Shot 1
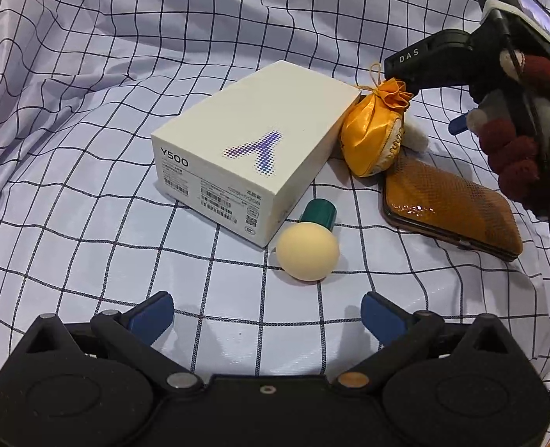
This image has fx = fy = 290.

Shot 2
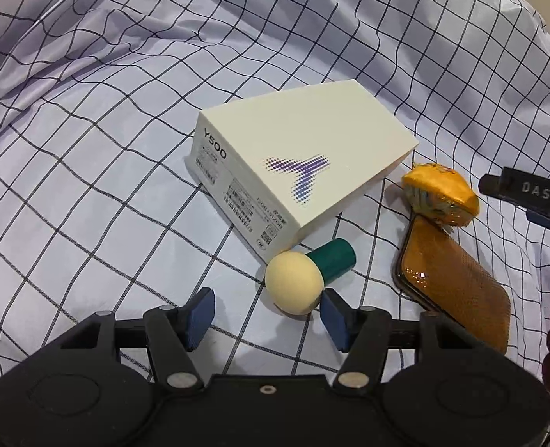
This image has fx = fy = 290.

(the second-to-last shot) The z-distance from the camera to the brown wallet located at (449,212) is 21 centimetres.
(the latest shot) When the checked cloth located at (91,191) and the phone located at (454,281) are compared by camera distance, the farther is the phone.
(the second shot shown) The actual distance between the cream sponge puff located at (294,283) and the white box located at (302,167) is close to 6 centimetres.
